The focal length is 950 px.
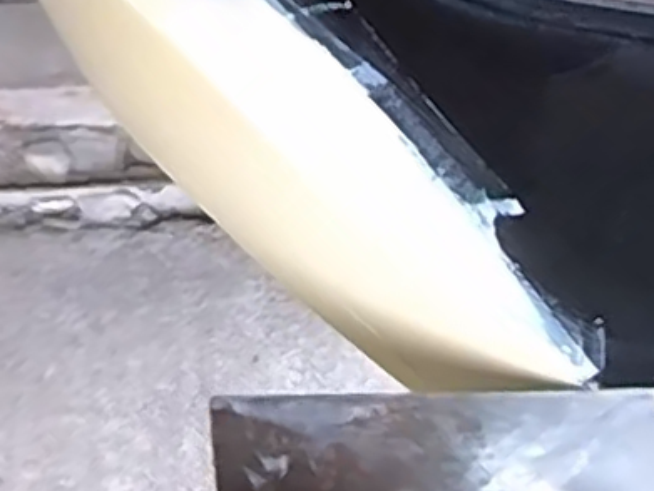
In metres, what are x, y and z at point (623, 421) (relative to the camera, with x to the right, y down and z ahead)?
(0.070, 0.042, 0.239)

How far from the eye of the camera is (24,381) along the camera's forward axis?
0.64 metres

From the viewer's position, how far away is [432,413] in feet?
0.84

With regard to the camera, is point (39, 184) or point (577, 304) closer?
point (577, 304)

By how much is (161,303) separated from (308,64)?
1.510 feet

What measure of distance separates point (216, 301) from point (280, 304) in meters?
0.05

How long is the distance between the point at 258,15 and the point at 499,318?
0.10 metres

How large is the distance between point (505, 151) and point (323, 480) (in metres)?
0.10

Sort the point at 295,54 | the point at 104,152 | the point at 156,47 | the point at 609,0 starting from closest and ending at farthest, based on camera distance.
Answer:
1. the point at 609,0
2. the point at 295,54
3. the point at 156,47
4. the point at 104,152

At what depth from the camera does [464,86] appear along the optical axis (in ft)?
0.80

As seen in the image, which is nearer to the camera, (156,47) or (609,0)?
(609,0)

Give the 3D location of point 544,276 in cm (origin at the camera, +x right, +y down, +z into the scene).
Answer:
(5.3, 0.7, 24.2)

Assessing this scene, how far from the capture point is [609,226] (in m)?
0.23

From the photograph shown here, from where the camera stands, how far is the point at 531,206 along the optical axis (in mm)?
240

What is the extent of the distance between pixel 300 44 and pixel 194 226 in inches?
19.60

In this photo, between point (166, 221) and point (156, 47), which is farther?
point (166, 221)

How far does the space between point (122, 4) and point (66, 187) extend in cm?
48.0

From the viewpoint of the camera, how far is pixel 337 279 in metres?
0.29

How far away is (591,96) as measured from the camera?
23.2 centimetres

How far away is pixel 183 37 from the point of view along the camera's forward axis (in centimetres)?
26.6

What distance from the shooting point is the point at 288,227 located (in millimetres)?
290

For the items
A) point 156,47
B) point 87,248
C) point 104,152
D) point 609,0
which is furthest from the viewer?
point 104,152

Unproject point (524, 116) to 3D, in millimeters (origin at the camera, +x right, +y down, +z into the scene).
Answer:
(48, -32, 239)
